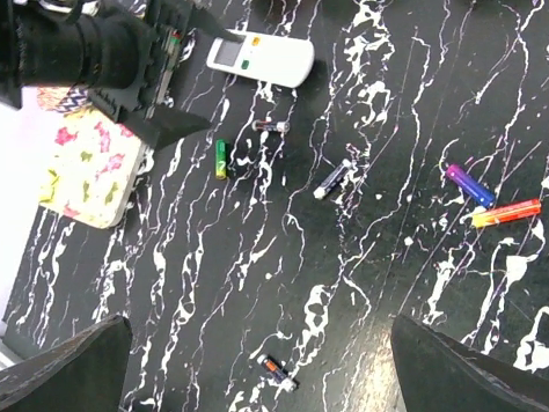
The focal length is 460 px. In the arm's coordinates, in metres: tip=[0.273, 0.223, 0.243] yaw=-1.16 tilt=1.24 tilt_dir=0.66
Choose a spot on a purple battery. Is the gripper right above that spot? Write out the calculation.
Purple battery: at (469, 185)
Spot straight below the gripper: (451, 368)
Offset right in the picture ~ 0.033 m
Offset up in the picture ~ 0.131 m
Picture right, in the arm's axes = (cos(yaw), sin(yaw)) = (cos(-1.16), sin(-1.16)) = (0.399, -0.917)
Picture up, in the arm's axes = (-sin(yaw), cos(yaw)) = (0.917, 0.399)
Move = offset right * picture right + offset up * picture up = 0.033 * (0.399, -0.917) + 0.131 * (0.917, 0.399) = (0.133, 0.022) m
Goal = tip + move = (0.273, 0.223) + (0.133, 0.022) = (0.406, 0.245) m
Distance to move = sqrt(0.133**2 + 0.022**2) = 0.135 m
Lined up (within 0.02 m)? 0.135 >= 0.02, so no
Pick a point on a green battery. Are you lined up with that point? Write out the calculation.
Green battery: at (221, 159)
Spot straight below the gripper: (451, 368)
Offset right in the picture ~ -0.206 m
Offset up in the picture ~ 0.231 m
Picture right, in the arm's axes = (cos(yaw), sin(yaw)) = (cos(-1.16), sin(-1.16)) = (0.399, -0.917)
Picture up, in the arm's axes = (-sin(yaw), cos(yaw)) = (0.917, 0.399)
Move = offset right * picture right + offset up * picture up = -0.206 * (0.399, -0.917) + 0.231 * (0.917, 0.399) = (0.130, 0.281) m
Goal = tip + move = (0.273, 0.223) + (0.130, 0.281) = (0.403, 0.504) m
Distance to move = sqrt(0.130**2 + 0.281**2) = 0.310 m
Lined up (within 0.02 m)? 0.310 >= 0.02, so no
